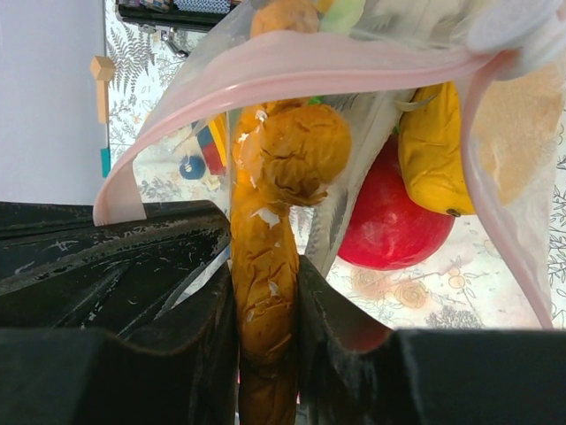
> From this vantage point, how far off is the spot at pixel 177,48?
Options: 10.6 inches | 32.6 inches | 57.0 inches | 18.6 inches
18.6 inches
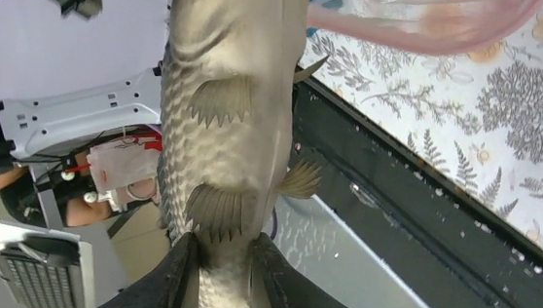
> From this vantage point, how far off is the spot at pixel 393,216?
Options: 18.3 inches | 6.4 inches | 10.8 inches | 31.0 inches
18.3 inches
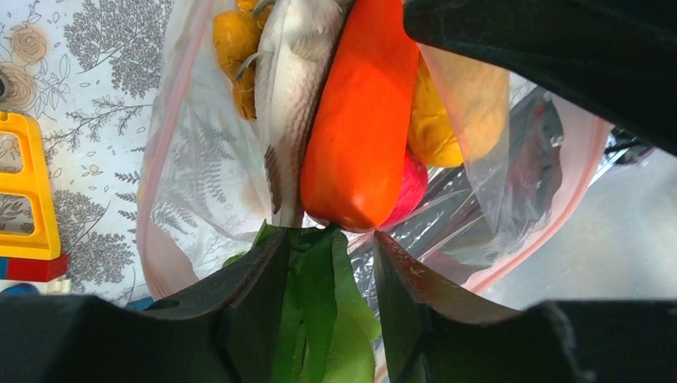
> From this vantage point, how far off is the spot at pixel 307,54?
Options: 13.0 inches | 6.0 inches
6.0 inches
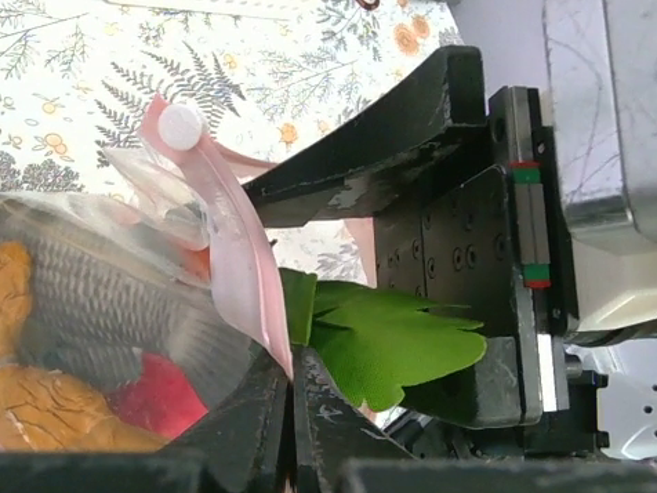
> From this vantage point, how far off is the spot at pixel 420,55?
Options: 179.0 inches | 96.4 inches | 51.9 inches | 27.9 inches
27.9 inches
